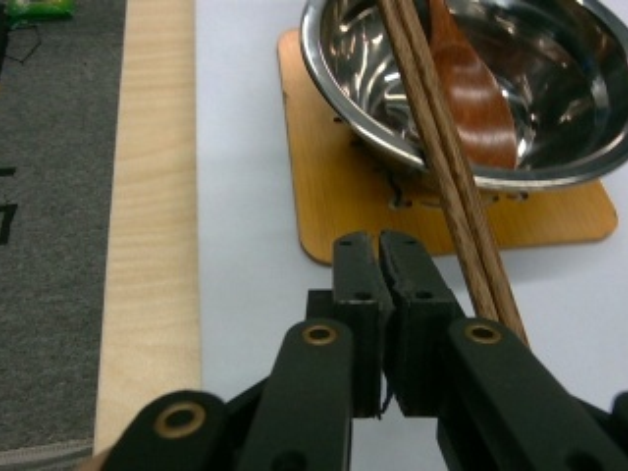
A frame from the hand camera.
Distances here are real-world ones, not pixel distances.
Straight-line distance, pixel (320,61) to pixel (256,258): 0.077 m.
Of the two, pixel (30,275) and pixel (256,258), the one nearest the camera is pixel (256,258).
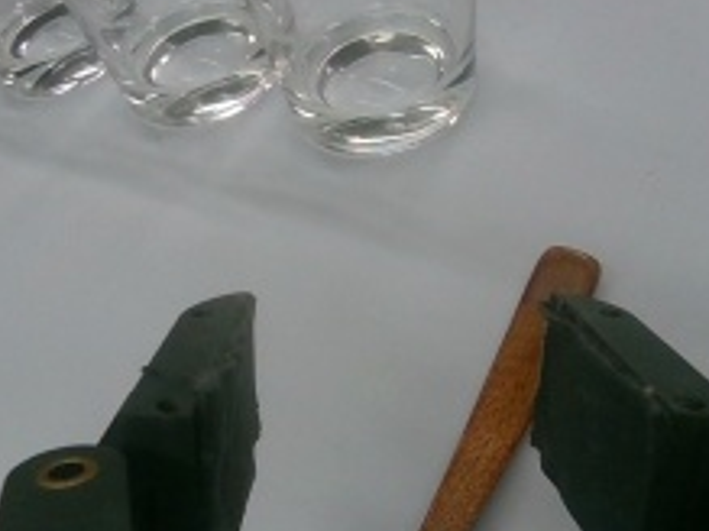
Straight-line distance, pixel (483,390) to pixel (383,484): 0.032 m.
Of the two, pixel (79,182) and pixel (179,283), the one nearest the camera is pixel (179,283).
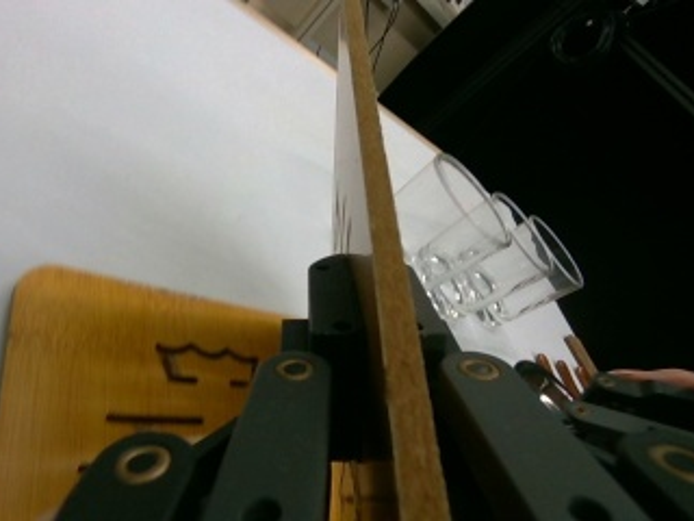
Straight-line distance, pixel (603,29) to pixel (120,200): 1.637 m.
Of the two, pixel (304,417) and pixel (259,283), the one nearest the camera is pixel (304,417).
